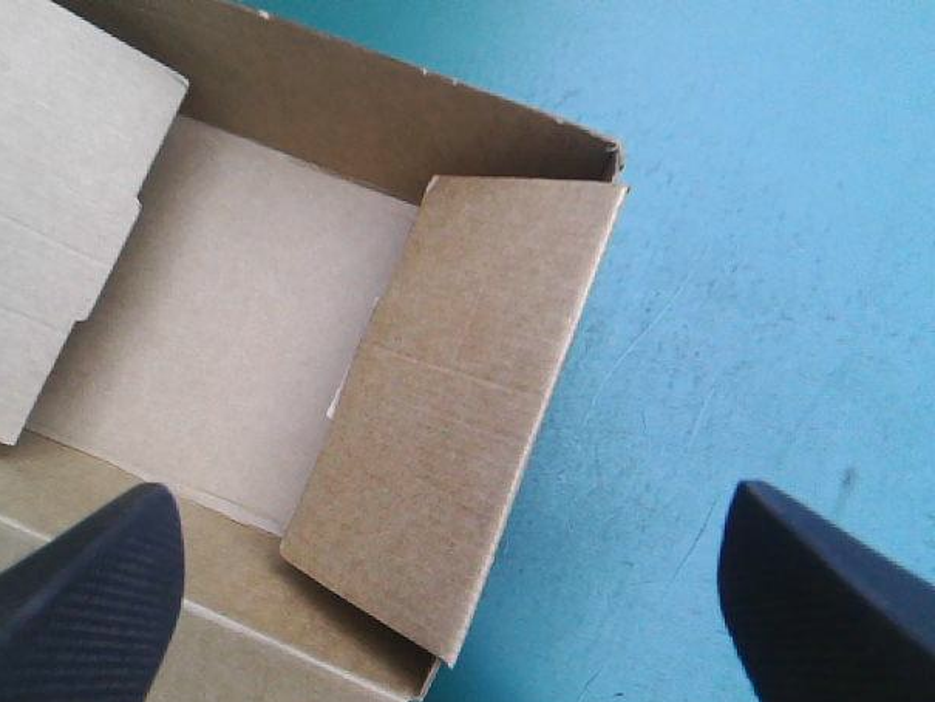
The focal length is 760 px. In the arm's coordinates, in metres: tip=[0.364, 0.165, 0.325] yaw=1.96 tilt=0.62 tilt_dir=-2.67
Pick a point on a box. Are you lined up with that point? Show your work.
Box: at (336, 186)
Going straight down, the gripper lands at: (461, 534)
Error right in the image ≈ -0.068 m
Error up in the image ≈ 0.169 m
Image right, in the arm's axes = (cos(yaw), sin(yaw)) = (cos(1.96), sin(1.96)) = (-0.379, 0.925)
Image up, in the arm's axes = (-sin(yaw), cos(yaw)) = (-0.925, -0.379)
Move = error right · image right + error up · image up = -0.068 · (-0.379, 0.925) + 0.169 · (-0.925, -0.379) = (-0.131, -0.127) m
New position = tip + move = (0.364, 0.165) + (-0.131, -0.127) = (0.233, 0.038) m
Distance to move = √((-0.131)² + (-0.127)²) = 0.182 m
Lined up (within 0.02 m)? 0.182 ≥ 0.02, so no
